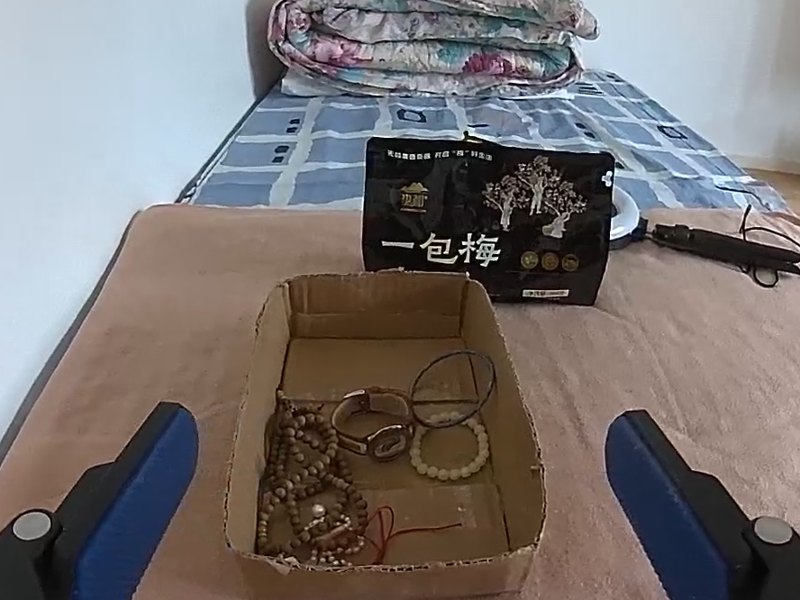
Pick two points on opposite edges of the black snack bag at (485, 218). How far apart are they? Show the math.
Physical size ≈ 23.3 cm
Edges: (364, 206), (608, 232)
Size in the image = √((608 − 364)² + (232 − 206)²) = 245 px
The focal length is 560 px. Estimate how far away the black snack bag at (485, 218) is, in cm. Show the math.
Distance from the camera = focal length × physical size / size in the image = 560 × 23.3 / 245 = 53.3 cm
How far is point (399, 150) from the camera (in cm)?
50.5
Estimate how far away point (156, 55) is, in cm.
66.9
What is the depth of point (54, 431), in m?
0.37
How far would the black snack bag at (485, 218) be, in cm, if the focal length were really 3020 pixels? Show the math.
Distance from the camera = focal length × physical size / size in the image = 3020 × 23.3 / 245 = 287.2 cm
